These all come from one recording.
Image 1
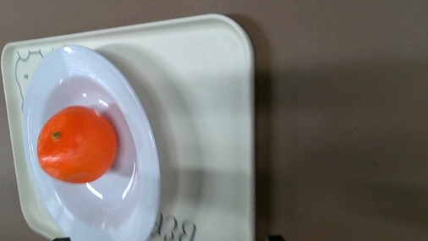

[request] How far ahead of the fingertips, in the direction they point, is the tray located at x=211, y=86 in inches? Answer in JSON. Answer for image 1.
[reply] {"result_in": 4.2}
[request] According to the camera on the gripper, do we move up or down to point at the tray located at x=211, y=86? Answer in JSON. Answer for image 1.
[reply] {"result": "up"}
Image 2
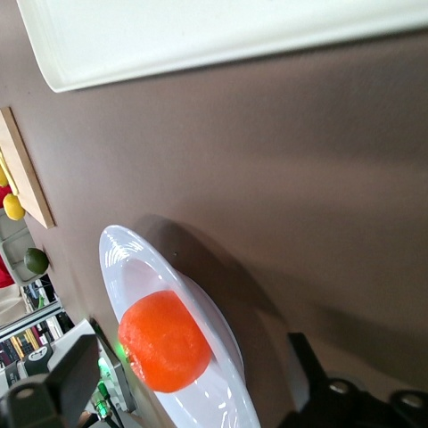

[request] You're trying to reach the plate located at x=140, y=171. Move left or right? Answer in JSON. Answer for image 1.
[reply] {"result": "left"}
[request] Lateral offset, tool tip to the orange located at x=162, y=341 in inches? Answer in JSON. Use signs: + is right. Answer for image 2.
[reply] {"right_in": -1.0}
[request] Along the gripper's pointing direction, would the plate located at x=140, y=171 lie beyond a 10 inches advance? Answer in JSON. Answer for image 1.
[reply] {"result": false}
